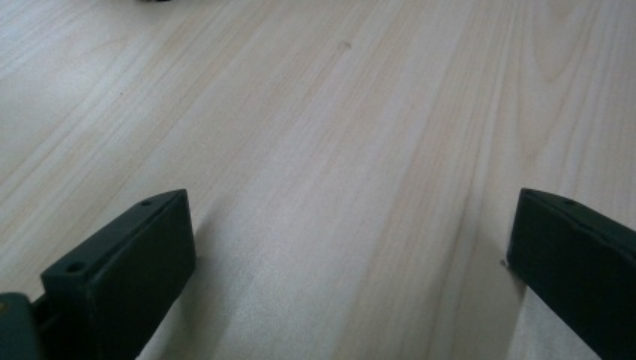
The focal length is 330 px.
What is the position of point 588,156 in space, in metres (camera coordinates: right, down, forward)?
(0.099, -0.009, 0.118)

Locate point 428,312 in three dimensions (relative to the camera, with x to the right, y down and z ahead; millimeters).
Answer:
(32, 38, 93)

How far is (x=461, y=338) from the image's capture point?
90 mm

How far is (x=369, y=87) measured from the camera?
0.429 feet

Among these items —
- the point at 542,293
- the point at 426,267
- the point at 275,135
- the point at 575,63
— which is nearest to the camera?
the point at 542,293

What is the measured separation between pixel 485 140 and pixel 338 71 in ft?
0.207

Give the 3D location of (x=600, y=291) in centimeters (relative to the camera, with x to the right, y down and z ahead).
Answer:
(5.6, 2.2, 6.4)

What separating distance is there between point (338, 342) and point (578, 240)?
0.062m

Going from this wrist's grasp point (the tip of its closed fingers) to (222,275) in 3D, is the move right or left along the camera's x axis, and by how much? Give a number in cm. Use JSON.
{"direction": "left", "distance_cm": 3.8}

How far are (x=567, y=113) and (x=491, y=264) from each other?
74mm

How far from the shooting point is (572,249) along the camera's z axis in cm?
6.9

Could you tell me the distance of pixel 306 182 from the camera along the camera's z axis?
0.365ft

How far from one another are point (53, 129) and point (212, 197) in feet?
0.222

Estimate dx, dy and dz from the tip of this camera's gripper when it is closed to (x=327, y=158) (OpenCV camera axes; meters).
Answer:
(-0.006, -0.015, 0.002)

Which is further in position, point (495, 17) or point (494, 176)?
point (495, 17)

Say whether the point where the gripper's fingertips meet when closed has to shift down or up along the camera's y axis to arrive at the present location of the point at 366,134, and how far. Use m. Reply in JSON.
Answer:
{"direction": "up", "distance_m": 0.025}

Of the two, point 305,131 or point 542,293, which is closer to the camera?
point 542,293

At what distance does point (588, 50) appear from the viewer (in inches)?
5.65

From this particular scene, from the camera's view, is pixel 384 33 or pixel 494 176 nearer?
pixel 494 176

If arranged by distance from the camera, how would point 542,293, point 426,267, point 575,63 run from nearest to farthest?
point 542,293
point 426,267
point 575,63

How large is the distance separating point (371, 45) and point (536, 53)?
7.3 centimetres

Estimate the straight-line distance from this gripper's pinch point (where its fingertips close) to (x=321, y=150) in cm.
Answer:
2.0

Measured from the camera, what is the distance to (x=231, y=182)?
11.0 cm

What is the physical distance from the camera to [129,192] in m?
0.108

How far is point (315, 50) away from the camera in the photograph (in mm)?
140

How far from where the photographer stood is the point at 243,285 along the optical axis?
0.095 metres

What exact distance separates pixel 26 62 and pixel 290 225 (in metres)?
0.132
